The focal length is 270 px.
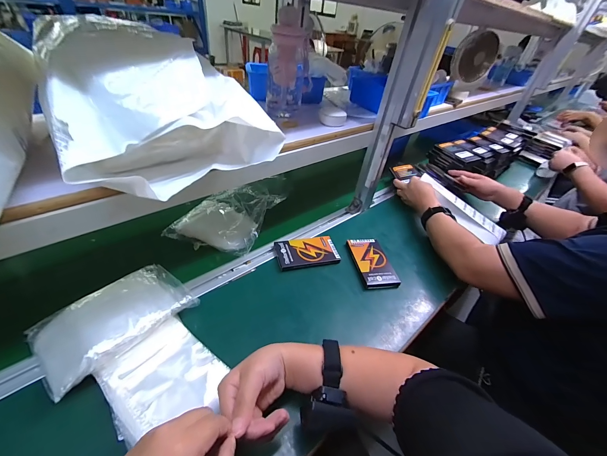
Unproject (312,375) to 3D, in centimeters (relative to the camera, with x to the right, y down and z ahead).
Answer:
(1.1, 18.7, 34.4)

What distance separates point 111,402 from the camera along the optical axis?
338 mm

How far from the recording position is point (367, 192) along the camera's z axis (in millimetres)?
734

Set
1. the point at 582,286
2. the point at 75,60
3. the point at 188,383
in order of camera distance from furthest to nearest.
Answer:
the point at 582,286 → the point at 188,383 → the point at 75,60

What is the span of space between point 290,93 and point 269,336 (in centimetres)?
48.5

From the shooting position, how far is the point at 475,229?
73.6cm

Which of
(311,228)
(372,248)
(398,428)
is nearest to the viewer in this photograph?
(398,428)

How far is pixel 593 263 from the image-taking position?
40.2cm

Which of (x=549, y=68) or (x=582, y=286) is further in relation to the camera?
(x=549, y=68)

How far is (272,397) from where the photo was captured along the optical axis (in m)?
0.334

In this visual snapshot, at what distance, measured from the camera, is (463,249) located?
562mm

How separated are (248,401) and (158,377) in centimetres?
16.7

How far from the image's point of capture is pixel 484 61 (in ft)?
2.867

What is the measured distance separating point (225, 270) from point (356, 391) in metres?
0.332

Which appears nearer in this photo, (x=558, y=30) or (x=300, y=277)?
(x=300, y=277)

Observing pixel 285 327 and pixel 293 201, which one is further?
pixel 293 201

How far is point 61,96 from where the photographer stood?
252 millimetres

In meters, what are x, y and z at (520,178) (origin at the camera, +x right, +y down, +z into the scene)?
(0.888, -0.204, 1.105)

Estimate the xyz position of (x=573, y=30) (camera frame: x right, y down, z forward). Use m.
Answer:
(1.043, -0.763, 1.043)

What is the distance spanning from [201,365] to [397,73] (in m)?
0.640

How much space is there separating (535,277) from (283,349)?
469 millimetres

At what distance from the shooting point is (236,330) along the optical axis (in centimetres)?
44.6

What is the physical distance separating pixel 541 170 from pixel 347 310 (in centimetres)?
112.0
